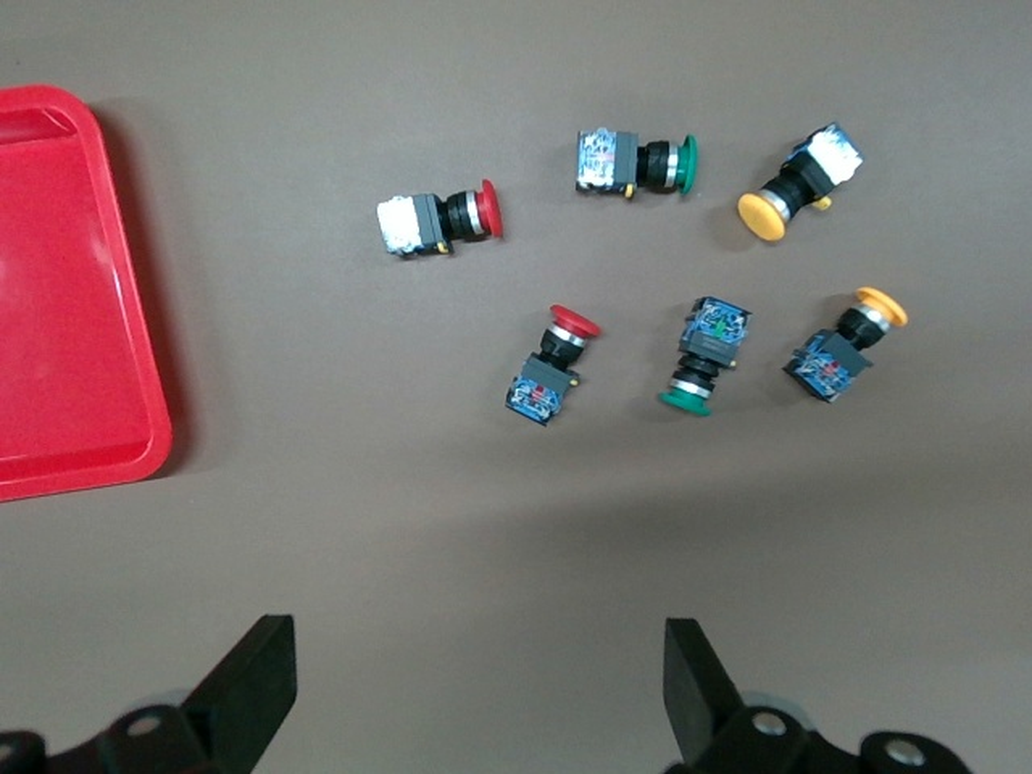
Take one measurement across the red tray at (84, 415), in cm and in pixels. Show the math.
Actual size ≈ 25.3 cm
Edges: (85, 107), (85, 487)
Size in pixels = 487 − 107 = 380 px
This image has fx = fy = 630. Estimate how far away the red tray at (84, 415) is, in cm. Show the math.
Distance from the camera = focal length × actual size ÷ size in pixels = 630 × 25.3 ÷ 380 = 41.9 cm
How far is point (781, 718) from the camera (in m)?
0.10
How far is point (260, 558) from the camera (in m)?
0.47
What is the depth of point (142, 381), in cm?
42.2
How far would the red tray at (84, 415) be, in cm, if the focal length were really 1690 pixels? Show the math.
Distance from the camera = focal length × actual size ÷ size in pixels = 1690 × 25.3 ÷ 380 = 112.5 cm
